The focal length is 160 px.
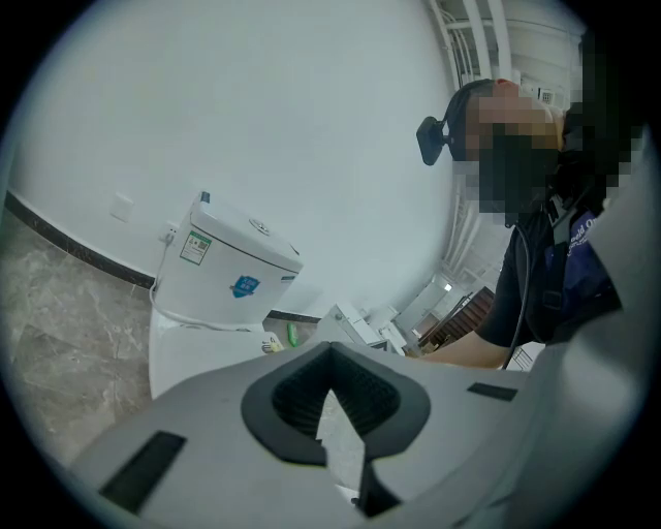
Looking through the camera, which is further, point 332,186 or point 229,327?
point 332,186

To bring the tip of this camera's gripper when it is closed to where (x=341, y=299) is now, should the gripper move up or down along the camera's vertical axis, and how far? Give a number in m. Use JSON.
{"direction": "down", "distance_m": 0.431}

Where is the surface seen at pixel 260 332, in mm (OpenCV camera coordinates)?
(-296, 286, 587)

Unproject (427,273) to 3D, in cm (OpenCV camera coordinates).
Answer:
(317.6, 31.2, 471.6)

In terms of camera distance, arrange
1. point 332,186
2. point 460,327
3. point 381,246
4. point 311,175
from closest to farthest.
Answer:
point 311,175 < point 332,186 < point 381,246 < point 460,327

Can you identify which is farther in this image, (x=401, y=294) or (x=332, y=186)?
(x=401, y=294)

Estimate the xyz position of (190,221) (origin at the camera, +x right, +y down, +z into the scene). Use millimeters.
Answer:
(-361, -109, 311)

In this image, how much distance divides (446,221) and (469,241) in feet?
2.953

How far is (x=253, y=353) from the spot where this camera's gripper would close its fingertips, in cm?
51.4

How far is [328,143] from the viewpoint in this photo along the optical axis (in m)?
0.777

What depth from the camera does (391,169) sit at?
118.8 centimetres

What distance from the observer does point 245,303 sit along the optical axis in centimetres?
55.2

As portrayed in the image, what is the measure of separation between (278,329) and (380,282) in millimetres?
1841

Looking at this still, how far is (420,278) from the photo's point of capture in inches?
177.05

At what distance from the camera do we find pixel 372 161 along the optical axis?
1.027 meters

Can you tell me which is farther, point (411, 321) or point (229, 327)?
point (411, 321)

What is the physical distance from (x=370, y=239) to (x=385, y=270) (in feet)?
3.155

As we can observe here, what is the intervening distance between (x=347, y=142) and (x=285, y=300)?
4.528ft

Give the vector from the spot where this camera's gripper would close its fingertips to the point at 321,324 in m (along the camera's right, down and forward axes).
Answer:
(-0.094, 0.474, 1.178)

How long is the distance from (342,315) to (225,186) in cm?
118.2

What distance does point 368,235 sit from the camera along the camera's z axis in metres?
1.563

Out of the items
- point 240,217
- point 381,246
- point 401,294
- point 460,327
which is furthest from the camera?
point 460,327

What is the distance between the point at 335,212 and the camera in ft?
3.731

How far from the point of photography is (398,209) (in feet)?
5.235

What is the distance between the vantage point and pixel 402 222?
181.7 centimetres

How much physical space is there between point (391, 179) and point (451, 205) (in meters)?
2.345

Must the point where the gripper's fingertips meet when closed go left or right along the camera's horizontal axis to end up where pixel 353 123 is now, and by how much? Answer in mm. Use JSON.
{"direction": "right", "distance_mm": 128}
